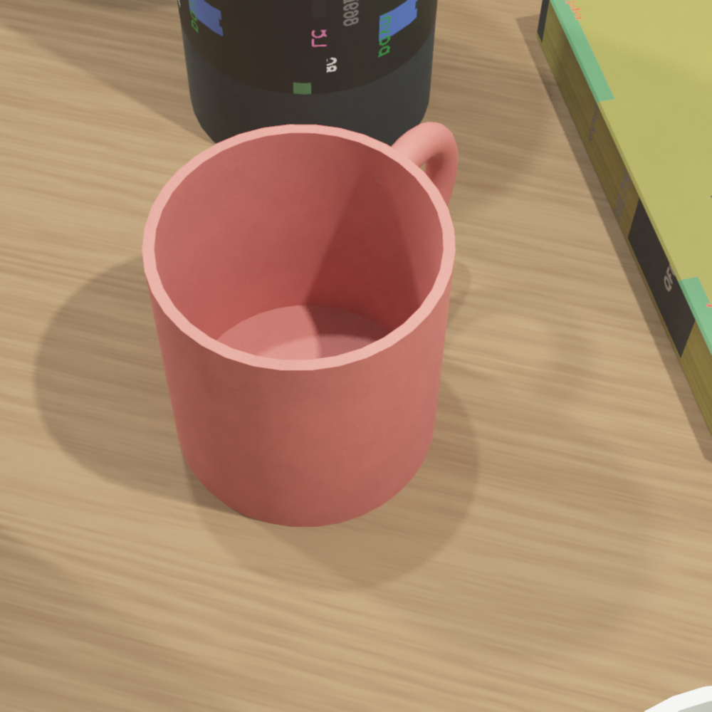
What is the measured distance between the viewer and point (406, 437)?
0.373 metres

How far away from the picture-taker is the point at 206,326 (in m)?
0.412

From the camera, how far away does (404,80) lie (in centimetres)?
44.7

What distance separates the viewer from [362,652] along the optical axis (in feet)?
1.215

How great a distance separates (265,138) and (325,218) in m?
0.038

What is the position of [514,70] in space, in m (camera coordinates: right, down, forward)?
(0.059, -0.105, 0.495)

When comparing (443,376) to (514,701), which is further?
(443,376)

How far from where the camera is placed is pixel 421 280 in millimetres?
383

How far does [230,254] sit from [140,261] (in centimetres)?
5.9

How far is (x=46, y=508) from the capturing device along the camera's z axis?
39.4 cm

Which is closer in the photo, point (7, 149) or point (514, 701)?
point (514, 701)

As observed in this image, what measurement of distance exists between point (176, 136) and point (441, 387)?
13.8 centimetres

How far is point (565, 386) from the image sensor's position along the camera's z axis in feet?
1.375

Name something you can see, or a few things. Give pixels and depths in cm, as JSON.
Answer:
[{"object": "mug", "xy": [305, 288], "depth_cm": 42.3}]

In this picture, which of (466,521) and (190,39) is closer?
(466,521)

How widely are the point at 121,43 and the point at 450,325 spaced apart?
0.571ft

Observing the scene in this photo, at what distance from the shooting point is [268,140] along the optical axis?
0.364m

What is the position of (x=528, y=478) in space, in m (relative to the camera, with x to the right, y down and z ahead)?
(0.052, 0.037, 0.401)
